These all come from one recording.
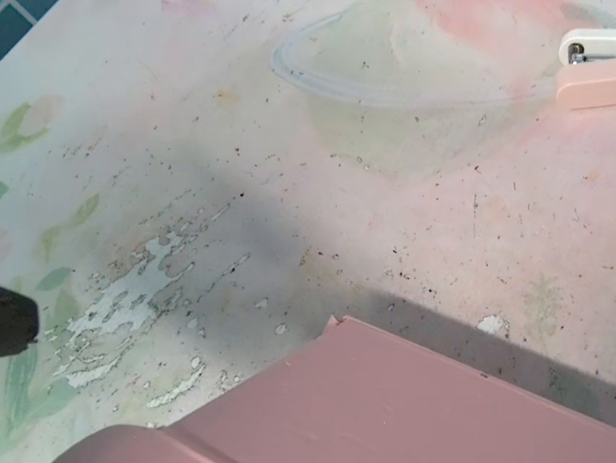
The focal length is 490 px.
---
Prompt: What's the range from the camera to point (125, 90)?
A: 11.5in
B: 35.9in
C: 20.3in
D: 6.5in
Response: C

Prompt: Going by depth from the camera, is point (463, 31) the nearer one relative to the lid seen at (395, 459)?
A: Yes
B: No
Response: B

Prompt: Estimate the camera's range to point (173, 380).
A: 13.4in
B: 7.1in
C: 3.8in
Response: A

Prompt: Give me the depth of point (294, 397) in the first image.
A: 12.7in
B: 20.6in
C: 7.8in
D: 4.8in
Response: C

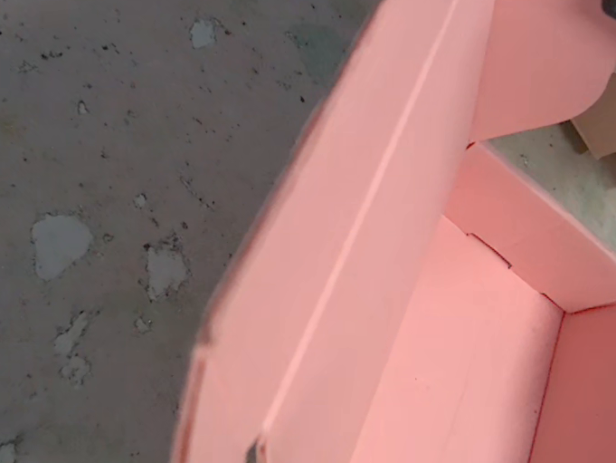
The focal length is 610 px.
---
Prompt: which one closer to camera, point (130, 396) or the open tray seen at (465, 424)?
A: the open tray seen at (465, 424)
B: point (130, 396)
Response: B

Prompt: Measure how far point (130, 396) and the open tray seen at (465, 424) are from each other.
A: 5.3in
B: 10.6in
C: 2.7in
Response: A

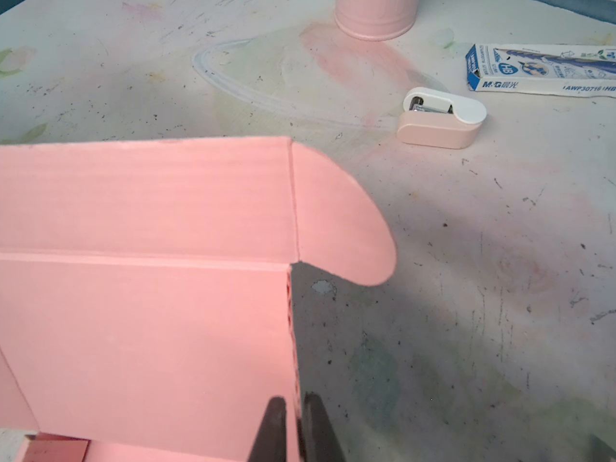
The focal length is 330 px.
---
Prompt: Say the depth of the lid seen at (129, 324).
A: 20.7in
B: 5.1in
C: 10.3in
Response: B

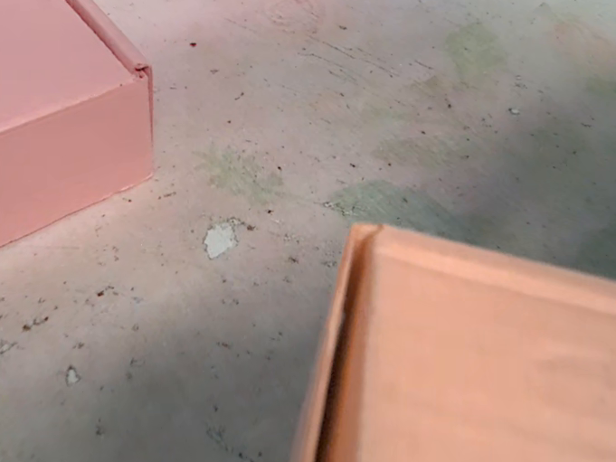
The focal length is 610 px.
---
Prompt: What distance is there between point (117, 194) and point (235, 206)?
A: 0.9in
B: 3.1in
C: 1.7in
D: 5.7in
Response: C

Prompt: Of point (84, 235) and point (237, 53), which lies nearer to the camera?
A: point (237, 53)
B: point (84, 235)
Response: B

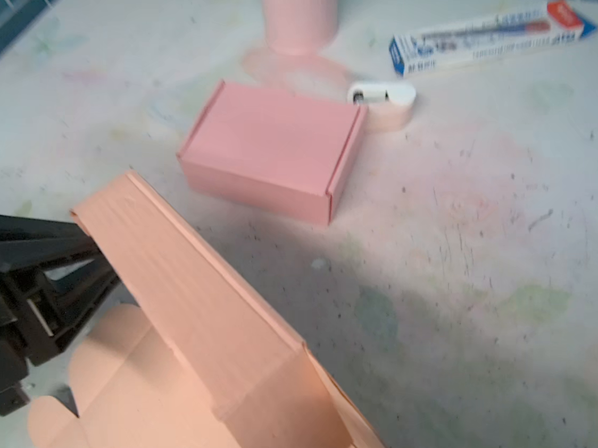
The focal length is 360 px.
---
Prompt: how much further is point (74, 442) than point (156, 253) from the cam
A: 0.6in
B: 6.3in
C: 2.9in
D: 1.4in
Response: C

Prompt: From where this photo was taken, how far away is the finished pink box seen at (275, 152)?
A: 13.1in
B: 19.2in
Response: A

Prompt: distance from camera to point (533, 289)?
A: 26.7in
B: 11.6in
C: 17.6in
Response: B

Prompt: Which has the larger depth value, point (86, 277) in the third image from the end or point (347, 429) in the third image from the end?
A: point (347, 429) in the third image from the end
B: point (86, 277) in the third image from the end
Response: A

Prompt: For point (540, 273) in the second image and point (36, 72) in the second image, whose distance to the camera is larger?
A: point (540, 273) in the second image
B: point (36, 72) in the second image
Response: A

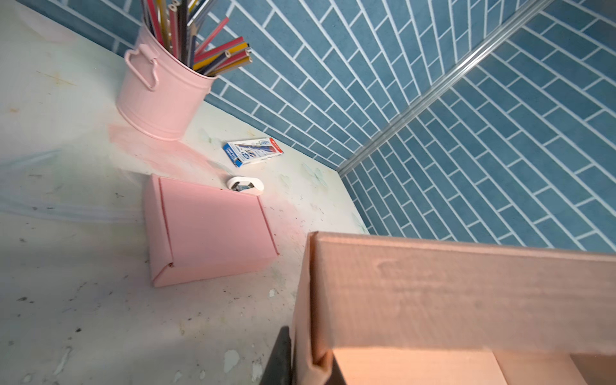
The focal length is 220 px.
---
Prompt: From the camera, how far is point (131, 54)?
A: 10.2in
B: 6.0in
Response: A

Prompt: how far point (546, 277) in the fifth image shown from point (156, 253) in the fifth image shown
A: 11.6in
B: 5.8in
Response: A

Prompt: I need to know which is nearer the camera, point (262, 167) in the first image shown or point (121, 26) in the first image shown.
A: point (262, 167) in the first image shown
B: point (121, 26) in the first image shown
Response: A

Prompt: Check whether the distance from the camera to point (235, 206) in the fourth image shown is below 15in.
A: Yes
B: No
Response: A

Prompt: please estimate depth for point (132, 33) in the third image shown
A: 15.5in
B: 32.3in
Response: A

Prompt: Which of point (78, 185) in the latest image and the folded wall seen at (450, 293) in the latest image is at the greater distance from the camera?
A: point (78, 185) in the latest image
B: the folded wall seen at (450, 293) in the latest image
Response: A

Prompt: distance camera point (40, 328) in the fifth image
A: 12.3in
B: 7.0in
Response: B

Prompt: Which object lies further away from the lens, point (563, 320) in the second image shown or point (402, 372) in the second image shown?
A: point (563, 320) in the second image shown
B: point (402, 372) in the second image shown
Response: A

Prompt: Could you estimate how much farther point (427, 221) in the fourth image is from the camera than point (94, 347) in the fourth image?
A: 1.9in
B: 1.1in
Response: A

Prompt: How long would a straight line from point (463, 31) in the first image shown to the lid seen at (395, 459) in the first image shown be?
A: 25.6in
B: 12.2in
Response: B

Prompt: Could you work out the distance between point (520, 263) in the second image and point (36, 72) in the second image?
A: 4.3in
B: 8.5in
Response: B

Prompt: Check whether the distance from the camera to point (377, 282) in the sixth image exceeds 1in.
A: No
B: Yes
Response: B

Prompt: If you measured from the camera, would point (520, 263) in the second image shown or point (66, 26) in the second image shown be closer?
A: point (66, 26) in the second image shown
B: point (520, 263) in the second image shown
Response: A

